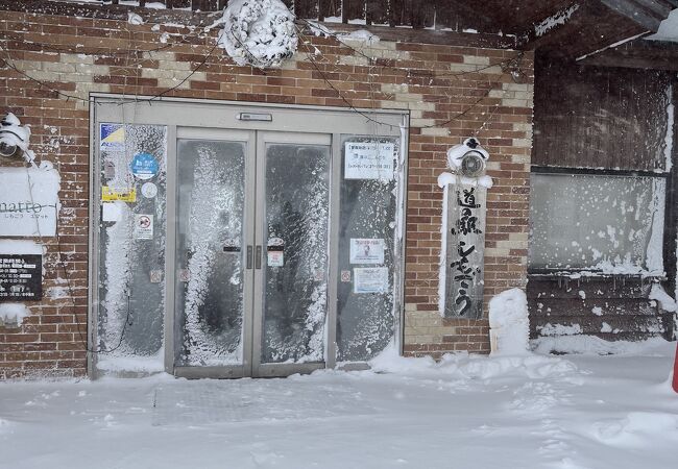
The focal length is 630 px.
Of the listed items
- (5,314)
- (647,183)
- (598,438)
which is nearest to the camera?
(598,438)

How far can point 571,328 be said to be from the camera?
7059 millimetres

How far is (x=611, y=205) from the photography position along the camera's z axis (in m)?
7.15

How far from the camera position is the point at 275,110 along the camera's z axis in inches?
229

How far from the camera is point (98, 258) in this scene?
5566mm

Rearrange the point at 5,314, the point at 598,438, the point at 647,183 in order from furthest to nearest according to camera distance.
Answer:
the point at 647,183
the point at 5,314
the point at 598,438

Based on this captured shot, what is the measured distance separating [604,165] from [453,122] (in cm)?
208

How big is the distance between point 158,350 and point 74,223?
1.34m

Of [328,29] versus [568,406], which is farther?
[328,29]

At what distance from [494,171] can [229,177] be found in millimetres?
2579

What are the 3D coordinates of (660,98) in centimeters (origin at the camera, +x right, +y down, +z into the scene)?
(366, -155, 720)

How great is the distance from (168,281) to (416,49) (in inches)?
126

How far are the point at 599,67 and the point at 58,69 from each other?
18.2 feet

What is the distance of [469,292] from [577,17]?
2671mm

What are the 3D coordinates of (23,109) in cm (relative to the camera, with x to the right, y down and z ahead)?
(-268, -106, 538)

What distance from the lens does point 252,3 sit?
217 inches

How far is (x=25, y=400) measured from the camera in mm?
4969

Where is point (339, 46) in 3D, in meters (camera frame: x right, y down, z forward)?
(0.00, -1.76, 5.91)

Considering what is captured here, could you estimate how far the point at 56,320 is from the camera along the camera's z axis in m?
5.49

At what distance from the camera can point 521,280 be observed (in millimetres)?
6336

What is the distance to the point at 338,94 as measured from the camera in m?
5.92

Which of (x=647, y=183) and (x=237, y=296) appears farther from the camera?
(x=647, y=183)

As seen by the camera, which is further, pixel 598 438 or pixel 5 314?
pixel 5 314
